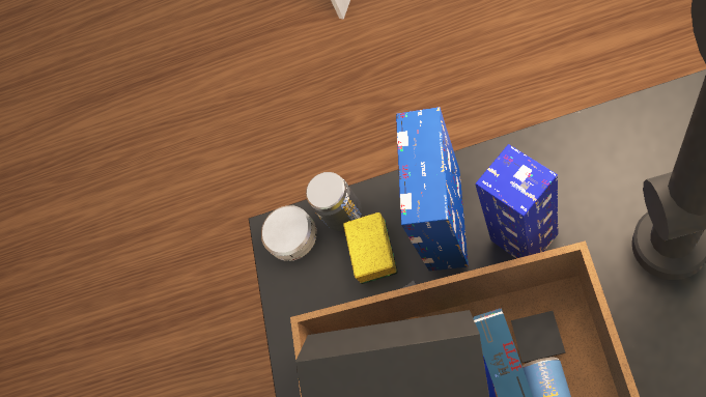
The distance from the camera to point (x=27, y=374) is 184 centimeters.
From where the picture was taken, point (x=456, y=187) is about 96 centimeters away.
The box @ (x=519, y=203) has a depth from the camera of 78 centimeters.
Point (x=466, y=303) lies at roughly 96 centimeters from the camera.
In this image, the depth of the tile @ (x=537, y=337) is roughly 91 centimeters.
